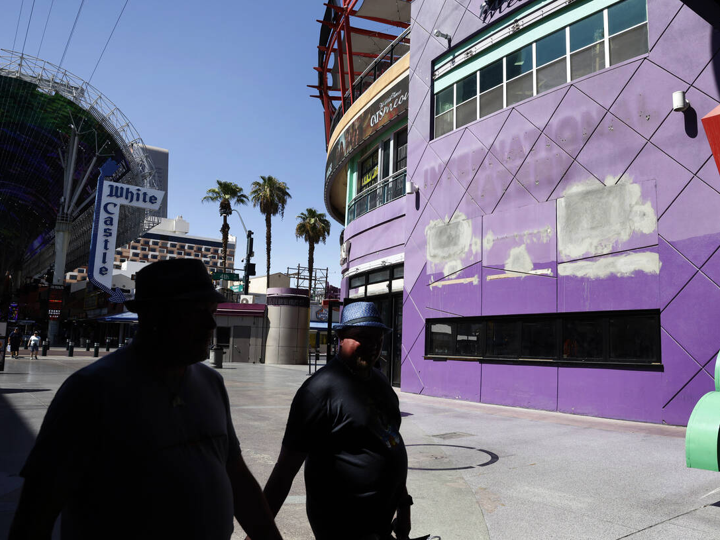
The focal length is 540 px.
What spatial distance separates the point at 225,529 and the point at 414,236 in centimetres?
1579

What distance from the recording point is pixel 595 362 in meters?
11.8

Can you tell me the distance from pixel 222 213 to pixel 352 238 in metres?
28.8

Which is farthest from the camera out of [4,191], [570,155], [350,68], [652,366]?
[4,191]

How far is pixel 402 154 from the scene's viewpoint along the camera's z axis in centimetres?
1928

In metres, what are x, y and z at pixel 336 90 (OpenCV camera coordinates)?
(-1.57, -11.83, 35.28)

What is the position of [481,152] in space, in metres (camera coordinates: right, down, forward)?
(3.45, -3.31, 15.12)

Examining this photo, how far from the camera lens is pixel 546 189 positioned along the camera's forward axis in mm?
13328

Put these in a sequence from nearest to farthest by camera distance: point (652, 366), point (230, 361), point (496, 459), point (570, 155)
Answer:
point (496, 459) < point (652, 366) < point (570, 155) < point (230, 361)

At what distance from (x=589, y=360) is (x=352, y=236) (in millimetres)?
11859

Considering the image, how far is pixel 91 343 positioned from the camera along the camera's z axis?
2071 inches

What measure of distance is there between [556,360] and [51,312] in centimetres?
4775

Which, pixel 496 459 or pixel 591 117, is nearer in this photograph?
pixel 496 459

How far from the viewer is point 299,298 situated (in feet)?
120

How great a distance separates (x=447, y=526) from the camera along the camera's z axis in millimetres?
4822

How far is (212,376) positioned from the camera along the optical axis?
213 cm

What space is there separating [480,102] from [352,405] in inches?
570

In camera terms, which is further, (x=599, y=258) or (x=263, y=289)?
(x=263, y=289)

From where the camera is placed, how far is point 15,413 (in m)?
10.0

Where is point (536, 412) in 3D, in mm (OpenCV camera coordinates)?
(4110, 3322, 12483)

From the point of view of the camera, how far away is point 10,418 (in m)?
9.49

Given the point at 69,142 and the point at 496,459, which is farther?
the point at 69,142

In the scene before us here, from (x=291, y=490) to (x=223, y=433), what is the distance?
14.3 ft
